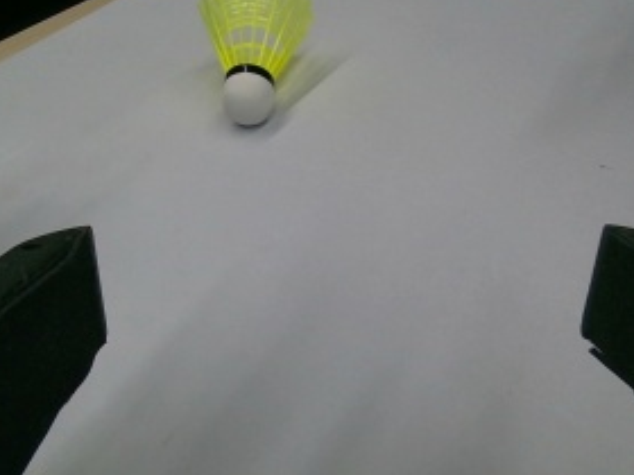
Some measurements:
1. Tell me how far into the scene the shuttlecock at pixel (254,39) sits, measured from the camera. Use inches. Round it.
10 inches
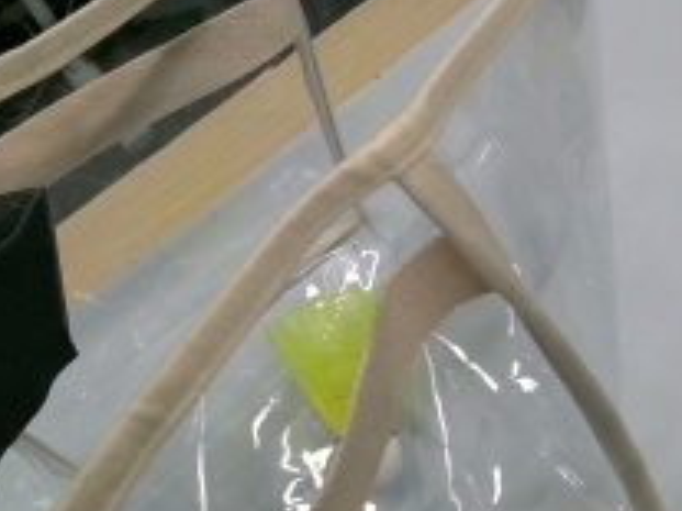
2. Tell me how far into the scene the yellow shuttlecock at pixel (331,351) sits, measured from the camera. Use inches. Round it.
13 inches
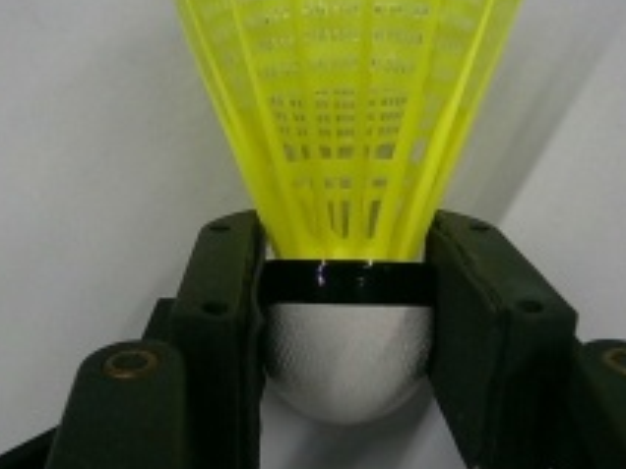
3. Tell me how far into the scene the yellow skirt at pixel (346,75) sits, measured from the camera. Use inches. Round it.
3 inches
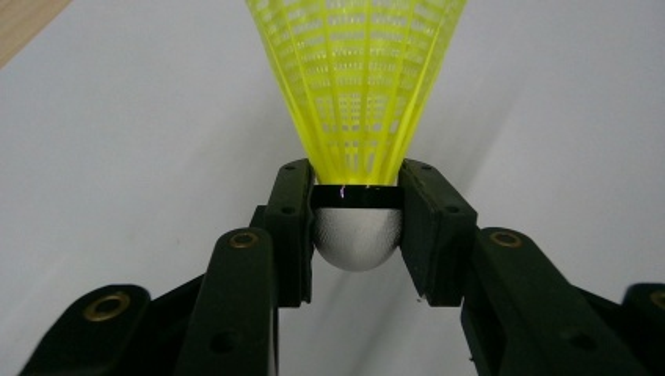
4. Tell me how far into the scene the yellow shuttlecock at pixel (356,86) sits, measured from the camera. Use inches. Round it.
3 inches
